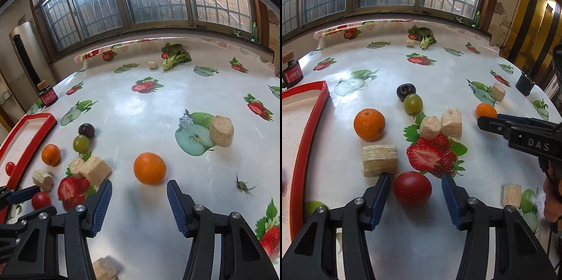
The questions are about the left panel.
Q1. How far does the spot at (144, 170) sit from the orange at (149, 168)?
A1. 6 millimetres

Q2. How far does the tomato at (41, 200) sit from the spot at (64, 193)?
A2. 37 millimetres

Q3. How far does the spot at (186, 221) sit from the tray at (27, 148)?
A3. 289 millimetres

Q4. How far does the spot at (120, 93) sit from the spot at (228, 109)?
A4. 230 millimetres

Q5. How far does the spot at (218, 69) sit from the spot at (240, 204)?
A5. 391 millimetres

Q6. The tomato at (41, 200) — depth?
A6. 124 millimetres

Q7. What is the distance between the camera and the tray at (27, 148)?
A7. 196 millimetres

